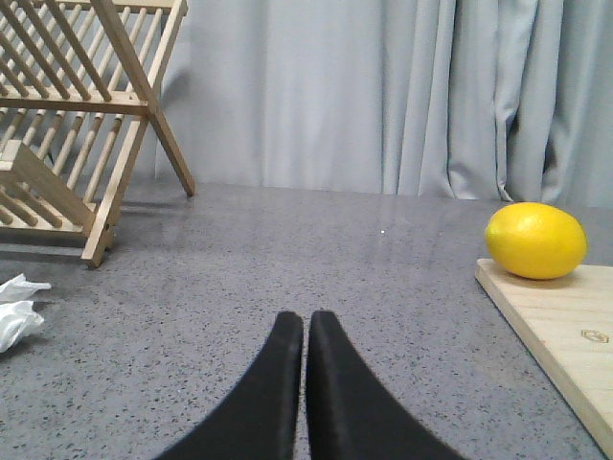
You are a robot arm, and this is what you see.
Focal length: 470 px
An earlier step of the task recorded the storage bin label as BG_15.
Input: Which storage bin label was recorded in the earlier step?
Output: BG_15
Input: Depth-wise, which is further back, the wooden rack at (81,114) or the point at (486,32)?
Output: The point at (486,32).
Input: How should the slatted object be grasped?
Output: It should be grasped gently by a solid outer rail rather than by its thin slats.
Input: What is the range offset of the point at (520,293) behind the point at (448,425)?
Output: 12.1 cm.
Input: distance from camera to the point at (500,441)?
Output: 24.1 cm.
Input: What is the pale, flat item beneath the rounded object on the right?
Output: A wooden board.
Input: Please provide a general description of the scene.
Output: A dark, speckled surface holds several items in front of a pale grey curtain. A slatted wooden rack and a crumpled whitish item are on the left, while a rounded yellow object is on a light wooden board on the right. A dark, narrow shape, possibly part of the gripper, extends up from the bottom edge of the view.
